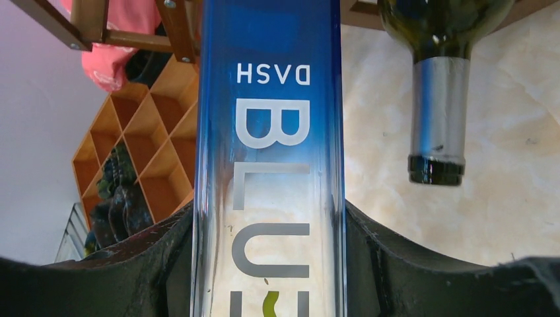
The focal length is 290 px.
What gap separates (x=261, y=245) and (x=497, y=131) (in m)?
0.205

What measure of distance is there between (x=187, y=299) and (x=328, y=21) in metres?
0.120

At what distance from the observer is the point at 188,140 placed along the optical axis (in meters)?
0.368

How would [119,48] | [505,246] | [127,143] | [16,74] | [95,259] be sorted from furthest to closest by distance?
[16,74]
[127,143]
[119,48]
[505,246]
[95,259]

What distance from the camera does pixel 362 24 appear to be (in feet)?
0.682

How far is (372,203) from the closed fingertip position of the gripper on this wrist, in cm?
14.1

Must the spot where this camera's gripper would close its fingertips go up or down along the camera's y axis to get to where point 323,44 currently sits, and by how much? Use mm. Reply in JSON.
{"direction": "up", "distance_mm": 67}

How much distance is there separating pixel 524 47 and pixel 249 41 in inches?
8.32

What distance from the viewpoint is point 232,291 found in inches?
3.97

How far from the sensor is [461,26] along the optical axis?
15.0 cm

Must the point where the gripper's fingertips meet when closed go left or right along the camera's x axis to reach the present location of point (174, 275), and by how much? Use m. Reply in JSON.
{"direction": "left", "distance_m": 0.029}

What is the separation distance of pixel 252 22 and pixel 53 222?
0.707 metres

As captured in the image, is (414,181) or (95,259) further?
(414,181)

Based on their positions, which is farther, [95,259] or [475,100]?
[475,100]

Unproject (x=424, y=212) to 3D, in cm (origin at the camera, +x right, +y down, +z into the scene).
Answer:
(11.9, 4.3, 23.3)

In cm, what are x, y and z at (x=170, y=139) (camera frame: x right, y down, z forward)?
(-13.7, -2.7, 35.3)

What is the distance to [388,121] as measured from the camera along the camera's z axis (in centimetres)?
25.5

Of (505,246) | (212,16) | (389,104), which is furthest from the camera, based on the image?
(389,104)

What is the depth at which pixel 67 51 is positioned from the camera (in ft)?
1.559

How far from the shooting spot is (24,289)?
40 millimetres

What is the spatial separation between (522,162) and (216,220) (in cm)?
21.8

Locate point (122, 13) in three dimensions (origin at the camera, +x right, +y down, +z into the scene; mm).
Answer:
(-167, -156, 300)

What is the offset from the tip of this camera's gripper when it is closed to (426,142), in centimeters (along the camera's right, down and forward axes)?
(8.3, -3.0, 0.4)

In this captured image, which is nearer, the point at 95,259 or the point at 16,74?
the point at 95,259

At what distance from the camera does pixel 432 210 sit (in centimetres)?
23.0

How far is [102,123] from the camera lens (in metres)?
0.484

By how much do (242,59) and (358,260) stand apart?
0.087 m
